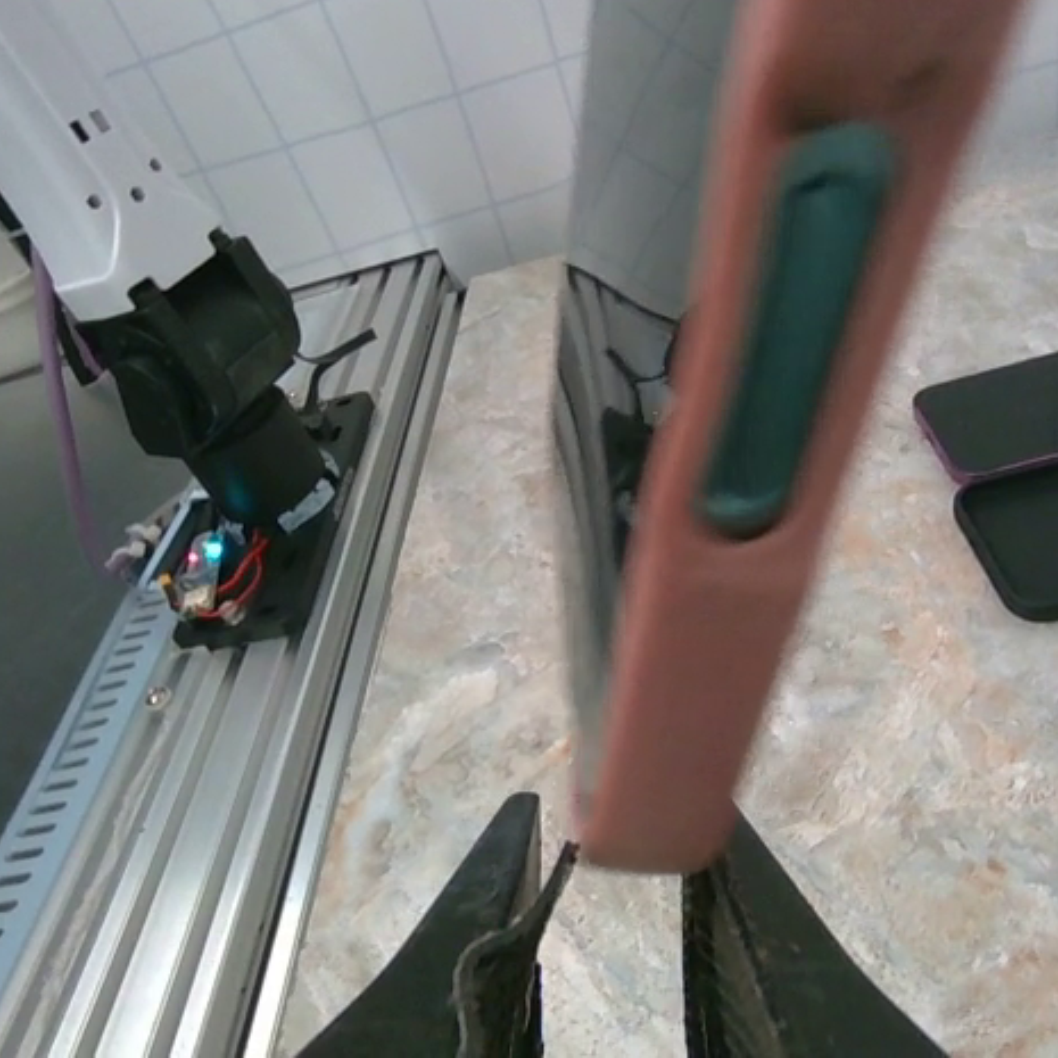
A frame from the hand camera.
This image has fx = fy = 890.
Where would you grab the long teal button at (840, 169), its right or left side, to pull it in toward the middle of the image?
Left
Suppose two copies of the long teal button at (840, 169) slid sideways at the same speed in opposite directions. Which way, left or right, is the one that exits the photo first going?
Right
